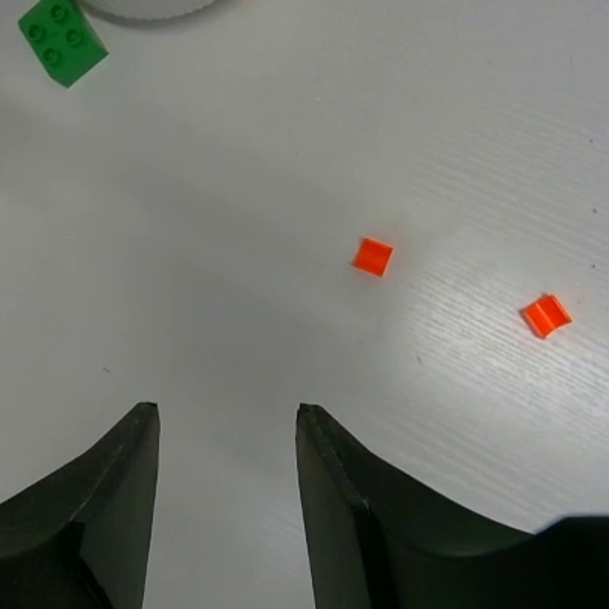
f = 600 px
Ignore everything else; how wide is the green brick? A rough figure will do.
3 centimetres.

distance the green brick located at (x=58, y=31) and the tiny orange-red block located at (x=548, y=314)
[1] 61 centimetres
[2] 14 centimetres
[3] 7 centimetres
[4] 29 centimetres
[4]

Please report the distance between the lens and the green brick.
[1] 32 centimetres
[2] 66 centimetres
[1]

